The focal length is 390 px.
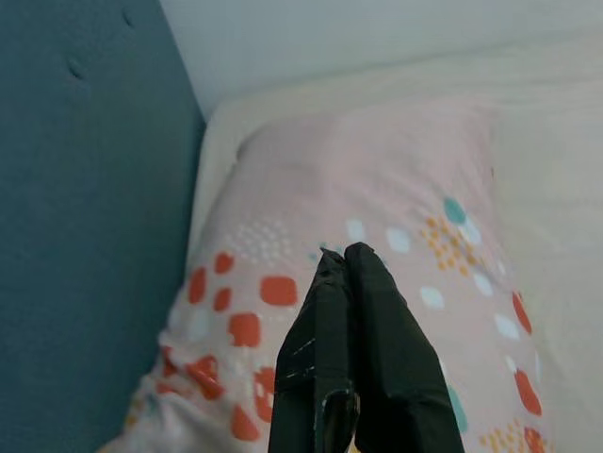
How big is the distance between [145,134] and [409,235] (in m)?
0.40

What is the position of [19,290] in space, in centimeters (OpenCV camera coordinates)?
(-20.2, 4.5, 27.5)

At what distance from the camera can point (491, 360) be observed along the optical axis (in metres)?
0.29

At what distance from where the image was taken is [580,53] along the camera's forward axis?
0.84 metres

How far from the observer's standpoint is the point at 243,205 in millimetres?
404

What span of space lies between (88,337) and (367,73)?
0.80 meters

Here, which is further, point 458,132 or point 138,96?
point 138,96

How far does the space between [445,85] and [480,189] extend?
50.1 centimetres

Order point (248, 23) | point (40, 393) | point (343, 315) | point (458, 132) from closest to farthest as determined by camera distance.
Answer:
1. point (343, 315)
2. point (40, 393)
3. point (458, 132)
4. point (248, 23)

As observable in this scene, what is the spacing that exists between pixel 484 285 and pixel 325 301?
0.29 m

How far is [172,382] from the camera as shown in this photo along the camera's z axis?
287 millimetres

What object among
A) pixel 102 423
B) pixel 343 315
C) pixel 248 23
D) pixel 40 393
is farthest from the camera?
pixel 248 23

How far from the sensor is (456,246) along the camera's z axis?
34.0 cm

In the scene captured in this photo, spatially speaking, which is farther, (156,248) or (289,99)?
(289,99)

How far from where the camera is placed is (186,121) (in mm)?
756

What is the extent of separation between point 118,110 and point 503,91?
724mm

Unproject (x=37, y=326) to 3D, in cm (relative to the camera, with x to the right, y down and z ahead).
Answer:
(-19.6, 7.3, 28.4)

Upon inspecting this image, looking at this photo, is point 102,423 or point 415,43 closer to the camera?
point 102,423

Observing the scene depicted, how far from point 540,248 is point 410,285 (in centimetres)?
28.8

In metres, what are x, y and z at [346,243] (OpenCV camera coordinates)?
(0.036, 0.014, 0.334)

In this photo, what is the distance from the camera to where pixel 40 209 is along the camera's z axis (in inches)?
12.25

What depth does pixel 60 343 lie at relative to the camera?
0.996 feet

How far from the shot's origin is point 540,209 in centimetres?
54.3
